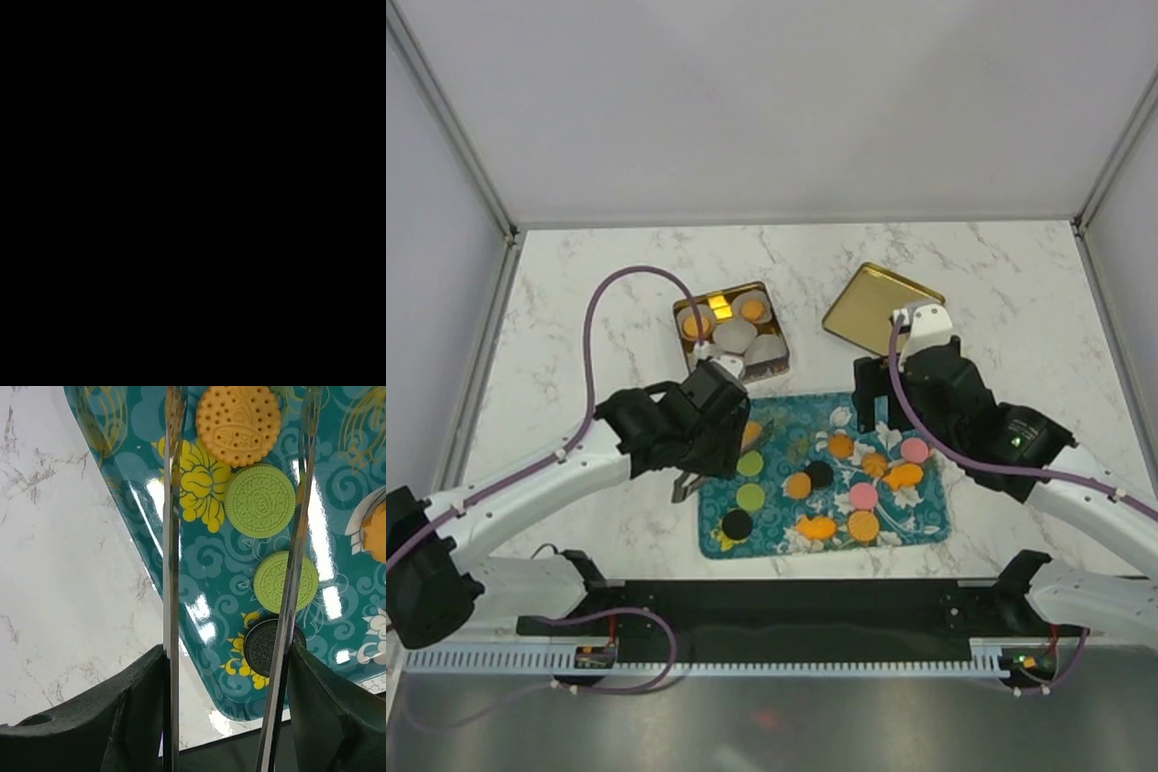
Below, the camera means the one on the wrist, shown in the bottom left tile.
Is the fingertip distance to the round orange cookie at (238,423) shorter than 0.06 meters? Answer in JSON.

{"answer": false}

